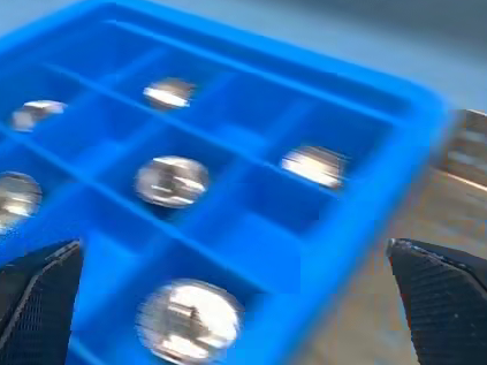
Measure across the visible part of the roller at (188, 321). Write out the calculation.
Real span: about 3.9 cm
Opposite edges: (168, 362), (207, 284)
Span in pixels = sqrt((207 - 168)^2 + (362 - 284)^2) = 87 px
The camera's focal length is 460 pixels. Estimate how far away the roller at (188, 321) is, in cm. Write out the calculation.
Depth = focal length * real span / span in pixels = 460 * 3.9 / 87 = 20.6 cm
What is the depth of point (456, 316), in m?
0.08
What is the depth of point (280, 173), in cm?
24.1
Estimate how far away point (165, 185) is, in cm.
26.1
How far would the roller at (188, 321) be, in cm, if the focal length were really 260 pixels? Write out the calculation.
Depth = focal length * real span / span in pixels = 260 * 3.9 / 87 = 11.7 cm
